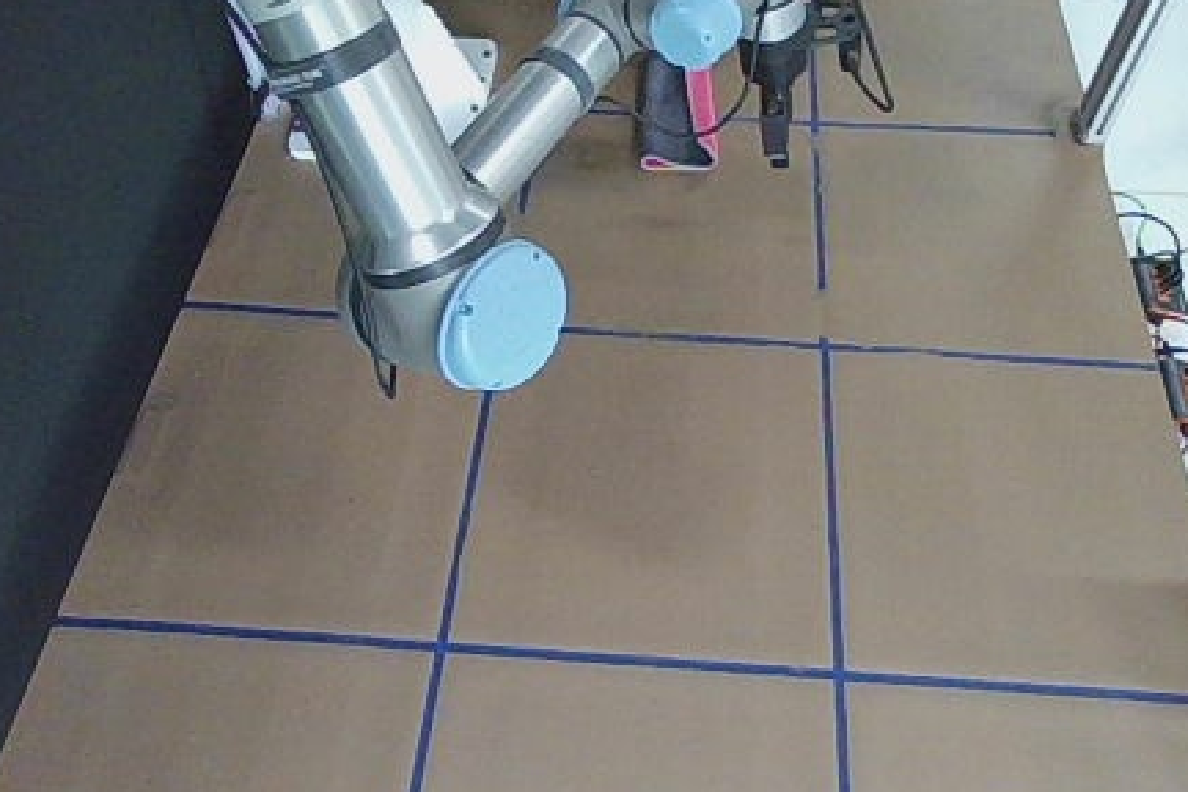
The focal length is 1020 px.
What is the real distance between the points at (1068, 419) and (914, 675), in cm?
37.6
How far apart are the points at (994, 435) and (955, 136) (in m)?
0.503
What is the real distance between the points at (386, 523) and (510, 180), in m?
0.410
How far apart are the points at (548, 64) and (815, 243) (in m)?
0.502
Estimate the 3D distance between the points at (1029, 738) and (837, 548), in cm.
25.5
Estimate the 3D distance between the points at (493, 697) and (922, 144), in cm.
95.9
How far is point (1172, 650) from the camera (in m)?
1.022
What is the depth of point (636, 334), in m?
1.249
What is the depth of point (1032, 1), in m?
1.631
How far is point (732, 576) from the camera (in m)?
1.067
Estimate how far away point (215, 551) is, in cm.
108.5
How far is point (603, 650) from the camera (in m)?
1.021
